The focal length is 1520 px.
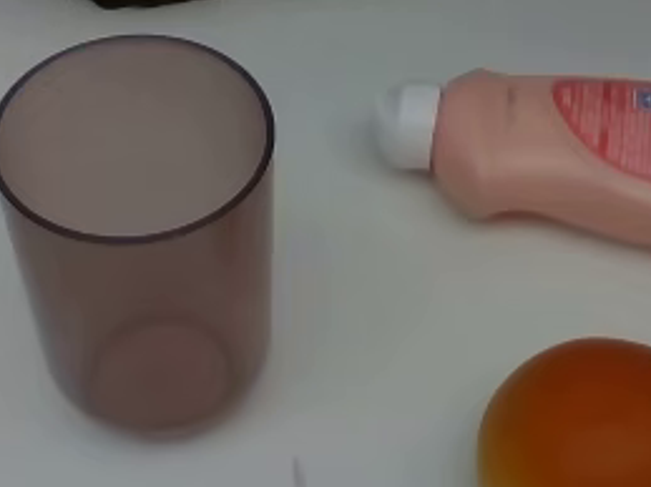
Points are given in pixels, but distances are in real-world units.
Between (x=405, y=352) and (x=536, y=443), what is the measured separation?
0.237ft

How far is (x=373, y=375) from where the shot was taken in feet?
1.449

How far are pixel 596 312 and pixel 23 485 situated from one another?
0.576ft

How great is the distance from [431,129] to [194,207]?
10.7 centimetres

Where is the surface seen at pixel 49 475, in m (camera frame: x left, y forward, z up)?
(0.076, 0.417, -0.064)

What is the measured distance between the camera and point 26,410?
1.413 feet

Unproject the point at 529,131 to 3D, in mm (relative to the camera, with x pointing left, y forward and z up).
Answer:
(-61, 458, 33)

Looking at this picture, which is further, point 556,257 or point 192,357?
point 556,257

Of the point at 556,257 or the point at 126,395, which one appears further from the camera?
the point at 556,257

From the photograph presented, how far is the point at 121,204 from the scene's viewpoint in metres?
0.391

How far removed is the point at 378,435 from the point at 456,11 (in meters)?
0.176

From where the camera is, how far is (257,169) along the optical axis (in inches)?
13.84

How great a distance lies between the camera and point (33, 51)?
52.0 cm

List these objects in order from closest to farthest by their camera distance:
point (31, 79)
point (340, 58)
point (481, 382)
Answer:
point (31, 79)
point (481, 382)
point (340, 58)

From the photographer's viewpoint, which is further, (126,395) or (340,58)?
(340,58)

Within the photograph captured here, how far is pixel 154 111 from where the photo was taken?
38.8 centimetres

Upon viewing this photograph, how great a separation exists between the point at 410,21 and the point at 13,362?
0.621 feet

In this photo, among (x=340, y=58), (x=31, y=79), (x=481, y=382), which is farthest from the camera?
(x=340, y=58)

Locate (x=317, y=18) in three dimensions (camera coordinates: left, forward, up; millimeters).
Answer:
(3, 534, 78)

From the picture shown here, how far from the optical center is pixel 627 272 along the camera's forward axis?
46.8 centimetres

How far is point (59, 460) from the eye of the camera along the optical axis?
42.0cm

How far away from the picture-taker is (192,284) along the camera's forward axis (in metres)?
0.361

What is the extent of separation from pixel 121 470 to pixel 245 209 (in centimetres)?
10.6
